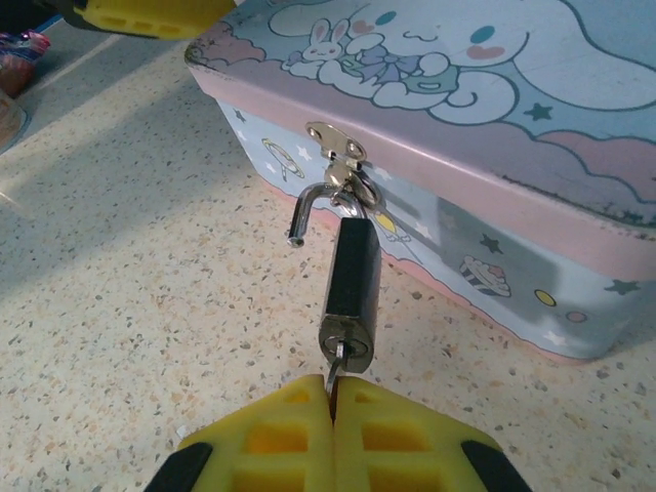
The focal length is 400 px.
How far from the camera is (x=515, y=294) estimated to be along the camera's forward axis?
11.6cm

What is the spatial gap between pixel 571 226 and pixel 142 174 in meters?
0.24

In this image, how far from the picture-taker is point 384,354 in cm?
14.4

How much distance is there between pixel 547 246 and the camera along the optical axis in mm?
88

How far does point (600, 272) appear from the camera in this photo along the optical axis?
82mm

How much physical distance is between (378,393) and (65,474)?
142mm

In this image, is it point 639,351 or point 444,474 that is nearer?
point 444,474

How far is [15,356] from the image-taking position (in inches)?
7.52

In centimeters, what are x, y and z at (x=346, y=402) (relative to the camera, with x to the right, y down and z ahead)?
(0.3, 2.9, 7.7)

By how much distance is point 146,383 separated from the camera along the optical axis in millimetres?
163

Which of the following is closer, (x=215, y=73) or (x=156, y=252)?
(x=215, y=73)

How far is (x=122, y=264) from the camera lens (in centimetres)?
20.7

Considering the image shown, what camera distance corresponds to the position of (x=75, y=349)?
184 mm

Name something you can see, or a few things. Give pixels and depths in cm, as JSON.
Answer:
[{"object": "brass hasp", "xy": [337, 144], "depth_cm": 11.9}, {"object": "silvery shackle", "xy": [305, 210], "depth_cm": 12.1}, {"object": "key", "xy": [337, 361], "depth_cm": 9.3}, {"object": "padlock", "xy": [351, 280], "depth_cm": 9.2}]

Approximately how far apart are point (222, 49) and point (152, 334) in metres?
0.12

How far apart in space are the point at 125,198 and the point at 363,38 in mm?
178

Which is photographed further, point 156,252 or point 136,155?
point 136,155

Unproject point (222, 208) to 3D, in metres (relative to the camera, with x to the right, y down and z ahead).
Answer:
(-0.056, -0.022, 0.210)
